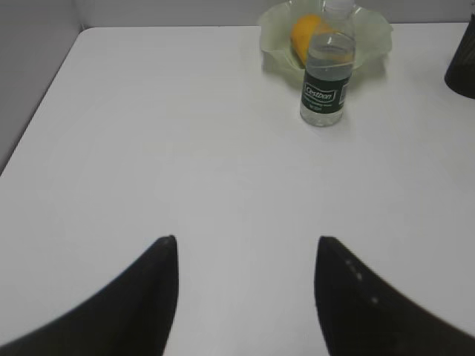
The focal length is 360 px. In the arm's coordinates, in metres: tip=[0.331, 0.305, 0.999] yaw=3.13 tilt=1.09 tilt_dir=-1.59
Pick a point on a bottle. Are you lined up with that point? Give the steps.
Bottle: at (330, 57)
Going straight down, the gripper lands: below the image
Offset right in the image ≈ 0.105 m
Offset up in the image ≈ 0.323 m
Image right, in the arm's axes = (cos(yaw), sin(yaw)) = (cos(3.13), sin(3.13)) = (-1.000, 0.012)
Image up, in the arm's axes = (-sin(yaw), cos(yaw)) = (-0.012, -1.000)
Move = offset right * image right + offset up * image up = 0.105 * (-1.000, 0.012) + 0.323 * (-0.012, -1.000) = (-0.109, -0.322) m
New position = tip + move = (0.331, 0.305) + (-0.109, -0.322) = (0.222, -0.017) m
Distance to move = sqrt((-0.109)^2 + (-0.322)^2) = 0.340 m
Lined up (within 0.02 m)? 0.340 >= 0.02, so no
